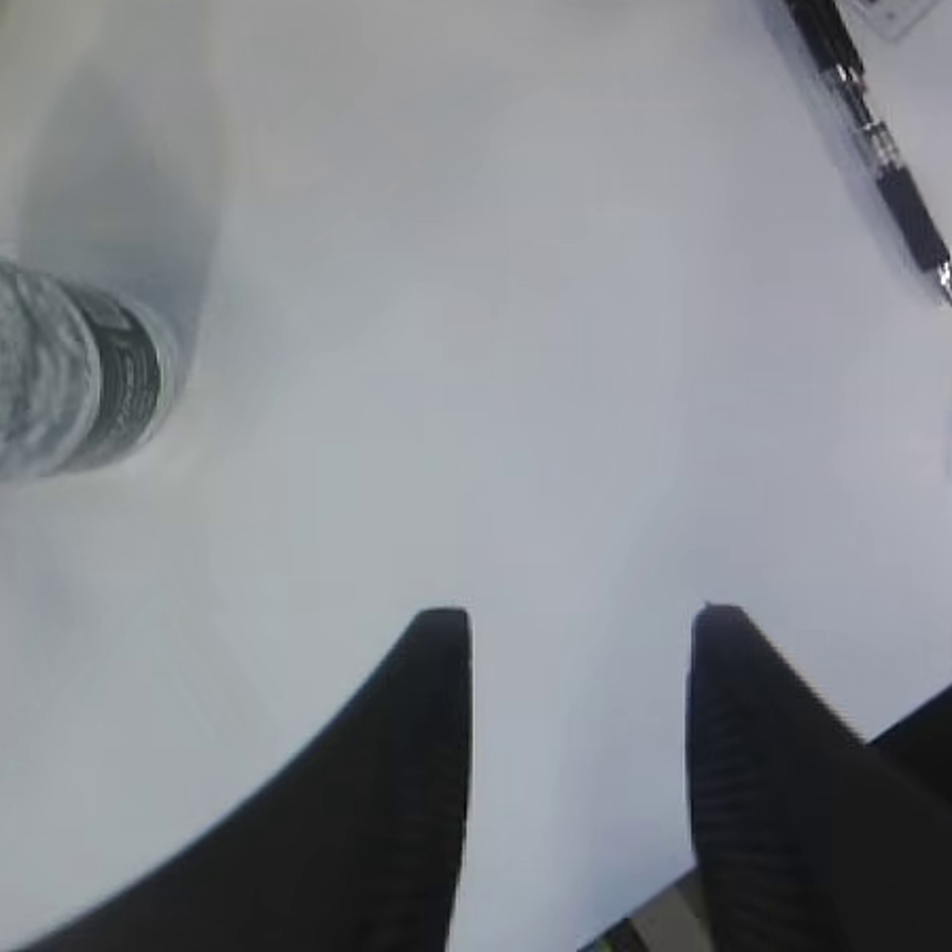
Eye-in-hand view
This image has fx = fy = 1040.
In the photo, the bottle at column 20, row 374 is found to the left of the gripper.
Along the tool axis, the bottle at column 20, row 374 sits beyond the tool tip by 0.124 m.
